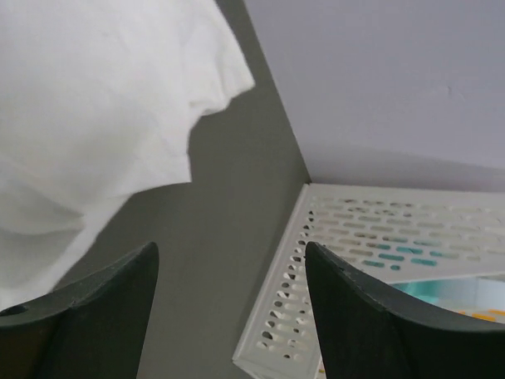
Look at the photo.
- Forward distance along the gripper's axis, fingertips to the white cloth located at [94, 89]? (in cm)
= 9.5
- Left or right of the claw is the white cloth located at [94, 89]?
= left
